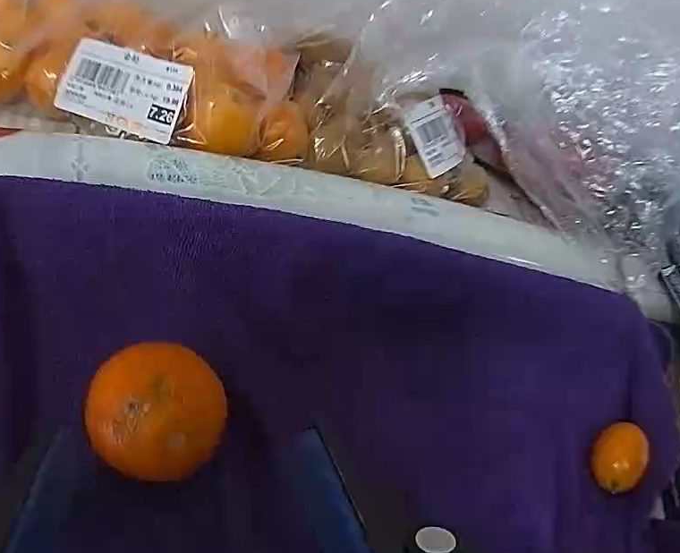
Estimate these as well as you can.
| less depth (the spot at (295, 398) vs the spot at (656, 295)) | The spot at (295, 398) |
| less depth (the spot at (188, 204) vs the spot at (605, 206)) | The spot at (188, 204) |
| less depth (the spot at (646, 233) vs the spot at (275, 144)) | The spot at (275, 144) |
